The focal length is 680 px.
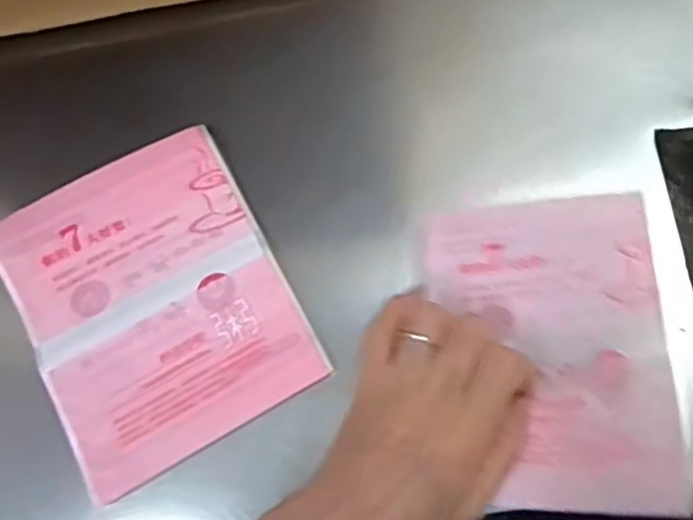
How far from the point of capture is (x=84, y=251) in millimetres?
386

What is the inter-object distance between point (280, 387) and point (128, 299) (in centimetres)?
9.2

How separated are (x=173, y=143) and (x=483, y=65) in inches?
8.13

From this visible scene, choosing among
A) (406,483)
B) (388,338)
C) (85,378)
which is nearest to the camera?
(406,483)

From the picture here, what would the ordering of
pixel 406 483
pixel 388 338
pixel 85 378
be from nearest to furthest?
pixel 406 483
pixel 388 338
pixel 85 378

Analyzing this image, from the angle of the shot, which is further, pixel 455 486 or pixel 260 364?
pixel 260 364

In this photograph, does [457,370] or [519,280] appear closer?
[457,370]

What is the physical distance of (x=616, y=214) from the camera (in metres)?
0.330

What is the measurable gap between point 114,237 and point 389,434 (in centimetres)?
18.7

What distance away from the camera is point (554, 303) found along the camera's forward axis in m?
0.341

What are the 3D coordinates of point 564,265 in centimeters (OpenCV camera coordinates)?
(11.3, 0.3, 34.0)

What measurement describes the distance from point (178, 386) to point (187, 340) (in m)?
0.023

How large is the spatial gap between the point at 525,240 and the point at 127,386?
0.213m

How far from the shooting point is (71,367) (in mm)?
369

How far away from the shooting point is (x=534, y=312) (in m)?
0.343

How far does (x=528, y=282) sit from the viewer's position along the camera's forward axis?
34.5cm

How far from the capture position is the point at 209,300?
1.211 feet

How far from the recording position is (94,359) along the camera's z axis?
1.208 feet

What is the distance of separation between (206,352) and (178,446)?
4.6 centimetres

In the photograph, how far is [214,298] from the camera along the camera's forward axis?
1.210 ft

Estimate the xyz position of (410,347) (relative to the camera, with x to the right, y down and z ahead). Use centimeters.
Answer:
(3.1, 4.1, 31.9)

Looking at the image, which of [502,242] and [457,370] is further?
[502,242]

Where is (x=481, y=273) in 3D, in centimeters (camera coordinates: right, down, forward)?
(7.1, 0.7, 34.9)
